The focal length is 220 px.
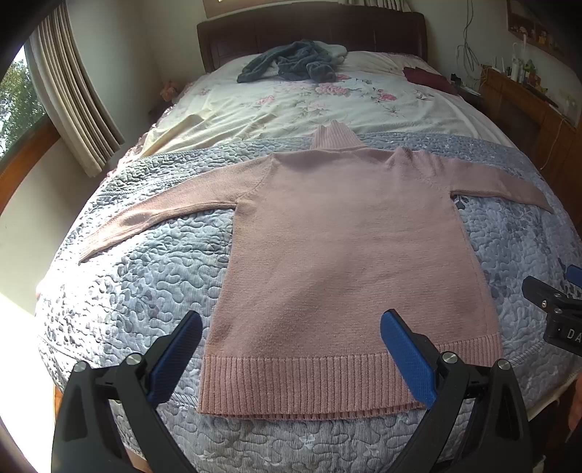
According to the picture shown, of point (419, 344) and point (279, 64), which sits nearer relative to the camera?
point (419, 344)

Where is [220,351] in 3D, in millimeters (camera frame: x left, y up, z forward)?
(95, -139, 266)

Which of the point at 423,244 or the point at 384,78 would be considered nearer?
the point at 423,244

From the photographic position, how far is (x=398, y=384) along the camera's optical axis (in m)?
0.221

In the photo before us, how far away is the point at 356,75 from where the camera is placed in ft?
2.936

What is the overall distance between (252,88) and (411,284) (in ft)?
3.639

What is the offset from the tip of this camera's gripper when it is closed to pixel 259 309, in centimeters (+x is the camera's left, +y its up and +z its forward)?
(4.3, -5.0, 16.4)

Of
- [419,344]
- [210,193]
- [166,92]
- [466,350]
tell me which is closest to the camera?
[419,344]

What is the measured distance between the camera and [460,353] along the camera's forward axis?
0.723 ft

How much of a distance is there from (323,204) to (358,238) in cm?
10.7

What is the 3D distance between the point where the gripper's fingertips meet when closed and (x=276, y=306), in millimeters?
172

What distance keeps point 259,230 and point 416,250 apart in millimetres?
274

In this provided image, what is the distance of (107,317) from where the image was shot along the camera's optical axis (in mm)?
300

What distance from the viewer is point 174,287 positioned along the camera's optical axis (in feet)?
1.084

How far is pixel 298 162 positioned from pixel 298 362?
0.441 meters

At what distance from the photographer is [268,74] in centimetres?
96.6

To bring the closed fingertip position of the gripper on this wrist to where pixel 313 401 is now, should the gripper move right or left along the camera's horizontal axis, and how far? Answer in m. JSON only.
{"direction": "right", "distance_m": 0.028}

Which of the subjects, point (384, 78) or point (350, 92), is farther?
point (384, 78)

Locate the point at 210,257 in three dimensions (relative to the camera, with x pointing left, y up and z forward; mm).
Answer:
(139, -17, 367)

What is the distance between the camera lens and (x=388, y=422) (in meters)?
0.199

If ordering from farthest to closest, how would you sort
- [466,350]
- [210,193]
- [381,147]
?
[381,147] → [210,193] → [466,350]

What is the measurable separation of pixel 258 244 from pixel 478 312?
382mm

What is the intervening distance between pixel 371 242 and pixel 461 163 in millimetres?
397

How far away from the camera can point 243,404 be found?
220 millimetres

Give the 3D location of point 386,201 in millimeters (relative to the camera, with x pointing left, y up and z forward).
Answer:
(-189, 92, 410)

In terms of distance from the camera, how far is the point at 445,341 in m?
0.236

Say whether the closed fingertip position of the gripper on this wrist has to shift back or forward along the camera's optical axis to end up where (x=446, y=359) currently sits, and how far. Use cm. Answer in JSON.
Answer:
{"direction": "back", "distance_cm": 6.8}
